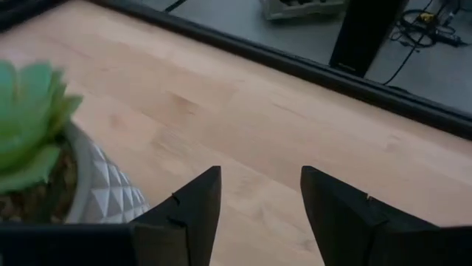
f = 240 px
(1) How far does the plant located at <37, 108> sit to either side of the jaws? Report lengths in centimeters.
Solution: 9.6 left
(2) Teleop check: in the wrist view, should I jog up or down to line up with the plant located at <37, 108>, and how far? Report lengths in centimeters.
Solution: 3.1 up
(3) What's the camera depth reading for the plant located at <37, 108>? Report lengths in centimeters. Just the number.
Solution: 10.1
